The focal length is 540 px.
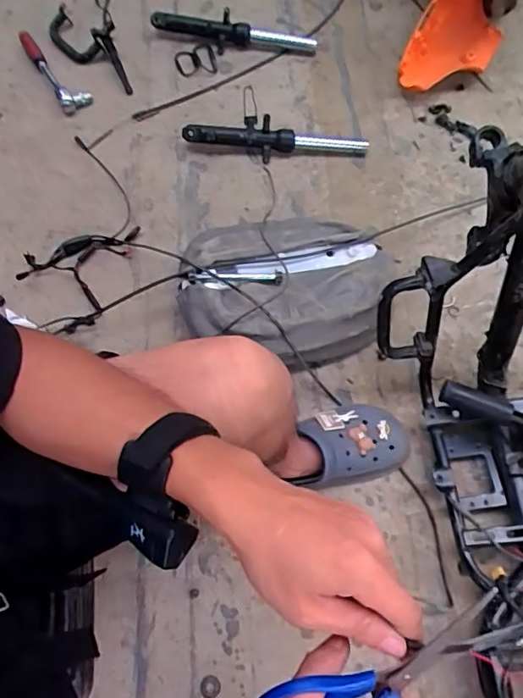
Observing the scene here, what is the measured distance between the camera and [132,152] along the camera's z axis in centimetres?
99.1

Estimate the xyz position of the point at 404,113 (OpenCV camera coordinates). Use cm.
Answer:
(27.4, -45.2, 103.6)

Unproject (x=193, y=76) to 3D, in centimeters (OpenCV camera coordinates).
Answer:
(-12.8, -51.3, 101.5)

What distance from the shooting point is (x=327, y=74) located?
104.3 cm

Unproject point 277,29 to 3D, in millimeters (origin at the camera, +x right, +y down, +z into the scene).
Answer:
(30, -613, 1034)

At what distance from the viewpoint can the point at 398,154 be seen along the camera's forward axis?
3.292ft

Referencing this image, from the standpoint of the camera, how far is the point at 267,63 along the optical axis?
1.027 meters

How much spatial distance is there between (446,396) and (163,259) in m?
0.504

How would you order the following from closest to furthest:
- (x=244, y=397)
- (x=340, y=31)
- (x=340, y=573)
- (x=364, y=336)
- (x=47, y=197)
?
(x=340, y=573)
(x=244, y=397)
(x=364, y=336)
(x=47, y=197)
(x=340, y=31)

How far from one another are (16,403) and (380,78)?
0.990m

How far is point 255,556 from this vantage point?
12.32 inches

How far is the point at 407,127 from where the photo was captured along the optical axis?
3.374 feet

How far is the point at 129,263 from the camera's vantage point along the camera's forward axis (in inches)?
36.86

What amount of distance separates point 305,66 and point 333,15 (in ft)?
0.462

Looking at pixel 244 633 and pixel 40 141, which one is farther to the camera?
pixel 40 141

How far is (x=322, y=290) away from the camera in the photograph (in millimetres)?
840

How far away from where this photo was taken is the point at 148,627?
0.749 meters

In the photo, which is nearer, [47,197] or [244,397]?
[244,397]

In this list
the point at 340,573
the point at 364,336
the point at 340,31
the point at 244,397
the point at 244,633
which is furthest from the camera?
the point at 340,31

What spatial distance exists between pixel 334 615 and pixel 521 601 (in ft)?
1.712

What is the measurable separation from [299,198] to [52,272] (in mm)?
446

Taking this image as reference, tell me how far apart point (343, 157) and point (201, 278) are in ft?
1.250
